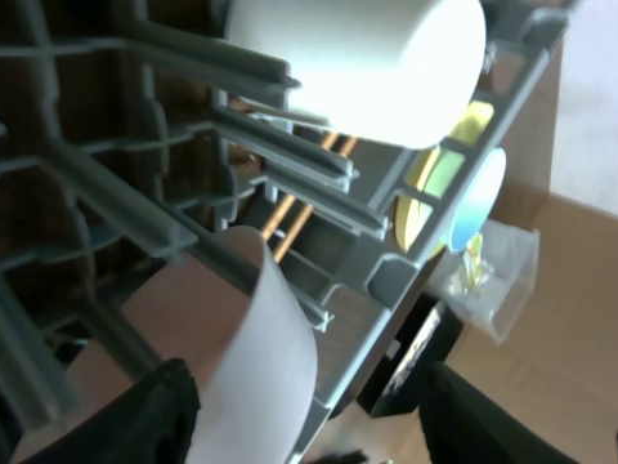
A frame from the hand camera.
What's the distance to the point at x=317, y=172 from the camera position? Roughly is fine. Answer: Estimated at 16 cm.
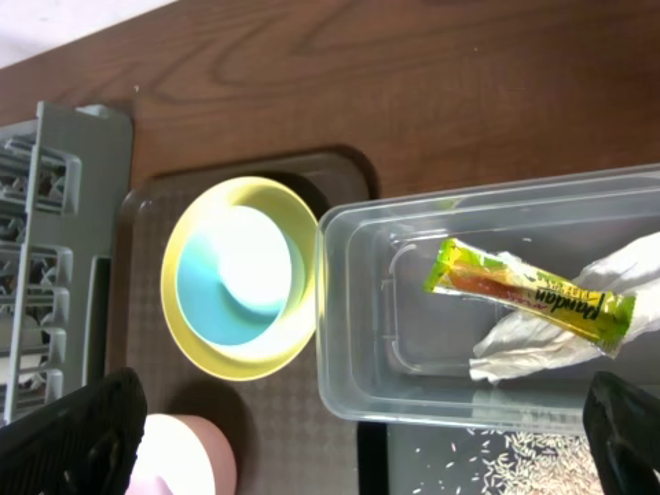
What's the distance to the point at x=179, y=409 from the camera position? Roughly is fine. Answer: Estimated at 45 cm.
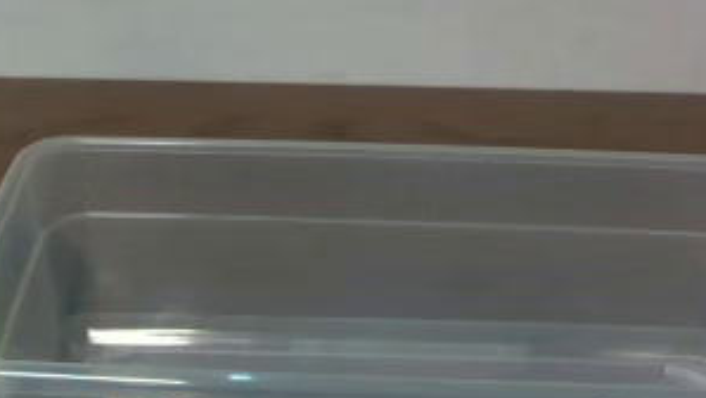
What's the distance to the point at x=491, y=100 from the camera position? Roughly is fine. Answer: Estimated at 63 cm.
